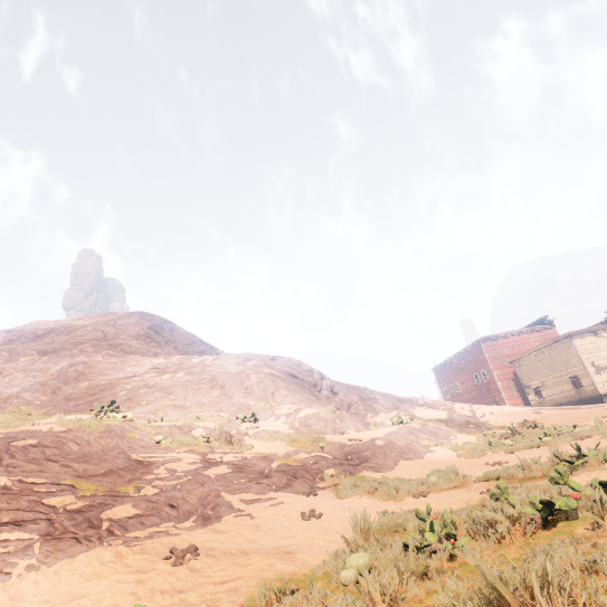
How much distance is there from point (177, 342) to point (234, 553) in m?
34.2

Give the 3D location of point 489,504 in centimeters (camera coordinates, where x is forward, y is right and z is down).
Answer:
(535, 281, 307)

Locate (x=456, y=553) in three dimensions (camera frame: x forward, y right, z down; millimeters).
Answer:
(3510, 1523, 2502)

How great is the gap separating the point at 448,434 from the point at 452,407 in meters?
16.6

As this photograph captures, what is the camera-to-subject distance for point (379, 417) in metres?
27.3

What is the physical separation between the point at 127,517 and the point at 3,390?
17.5 m

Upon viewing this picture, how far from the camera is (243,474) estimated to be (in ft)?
31.2

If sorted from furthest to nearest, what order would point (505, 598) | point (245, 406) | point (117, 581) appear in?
1. point (245, 406)
2. point (117, 581)
3. point (505, 598)

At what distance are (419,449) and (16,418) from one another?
1666 cm

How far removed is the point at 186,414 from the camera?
16529 mm

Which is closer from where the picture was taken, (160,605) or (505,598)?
(505,598)

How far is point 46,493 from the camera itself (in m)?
6.82

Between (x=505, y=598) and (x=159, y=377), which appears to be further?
(x=159, y=377)

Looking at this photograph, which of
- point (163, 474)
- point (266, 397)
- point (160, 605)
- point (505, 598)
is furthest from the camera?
point (266, 397)

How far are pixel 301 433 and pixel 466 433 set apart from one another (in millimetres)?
12845

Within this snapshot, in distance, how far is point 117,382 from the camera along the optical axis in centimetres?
2069

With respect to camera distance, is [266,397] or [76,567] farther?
[266,397]

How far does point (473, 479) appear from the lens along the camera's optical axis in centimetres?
829

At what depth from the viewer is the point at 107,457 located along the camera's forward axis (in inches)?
356

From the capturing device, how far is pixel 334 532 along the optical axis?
5874 mm

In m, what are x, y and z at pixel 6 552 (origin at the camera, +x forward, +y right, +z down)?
(5.10, -4.27, 3.60)

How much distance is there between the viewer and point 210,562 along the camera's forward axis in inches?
198

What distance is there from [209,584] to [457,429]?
69.9 feet
